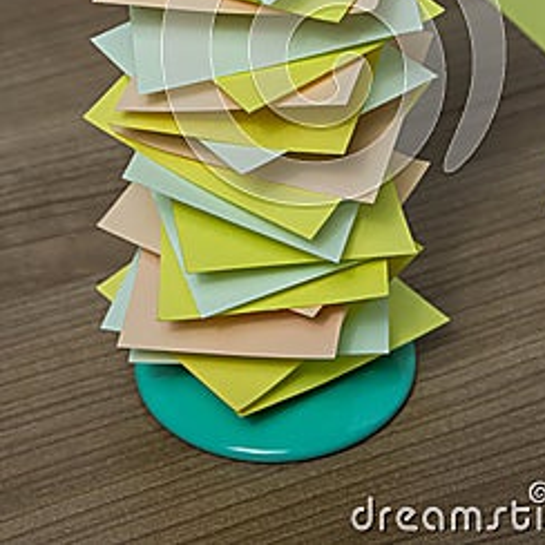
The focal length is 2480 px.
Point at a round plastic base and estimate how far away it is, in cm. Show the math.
Position in the image: (282, 421)
Edges: (155, 416), (405, 400)
Size in pixels = sqrt((405 - 155)^2 + (416 - 400)^2) = 251 px
True size: about 8.7 cm
Distance from the camera = focal length * true size / size in pixels = 2480 * 8.7 / 251 = 86.0 cm
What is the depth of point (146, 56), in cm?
79.6
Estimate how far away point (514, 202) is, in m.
0.981
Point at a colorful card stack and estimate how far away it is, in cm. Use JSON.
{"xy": [262, 41], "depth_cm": 78.6}
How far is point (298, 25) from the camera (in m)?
0.788
